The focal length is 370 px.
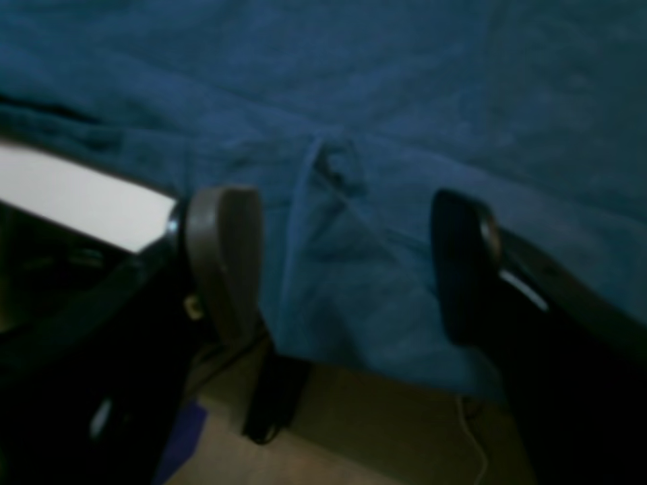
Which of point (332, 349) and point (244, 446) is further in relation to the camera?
point (244, 446)

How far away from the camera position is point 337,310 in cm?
16.9

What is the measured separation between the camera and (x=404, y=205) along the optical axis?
0.165m

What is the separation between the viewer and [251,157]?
7.00 inches

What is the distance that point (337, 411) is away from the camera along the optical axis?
0.940 m

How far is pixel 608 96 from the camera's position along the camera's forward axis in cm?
15.5

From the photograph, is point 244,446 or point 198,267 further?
point 244,446

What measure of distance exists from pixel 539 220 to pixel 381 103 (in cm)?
8.8

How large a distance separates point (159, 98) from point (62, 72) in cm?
5.7

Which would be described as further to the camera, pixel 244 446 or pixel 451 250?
pixel 244 446

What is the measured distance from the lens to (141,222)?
197 millimetres

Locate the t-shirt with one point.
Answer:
(384, 102)

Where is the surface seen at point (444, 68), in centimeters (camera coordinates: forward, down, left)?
(16.5, -8.0, -5.5)

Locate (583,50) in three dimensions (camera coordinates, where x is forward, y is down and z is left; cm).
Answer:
(15.7, -8.6, -11.6)

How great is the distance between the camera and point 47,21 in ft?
0.666

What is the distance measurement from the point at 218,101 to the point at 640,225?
0.200 m

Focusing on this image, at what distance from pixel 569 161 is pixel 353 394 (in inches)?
35.03

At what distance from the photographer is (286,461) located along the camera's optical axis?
950mm
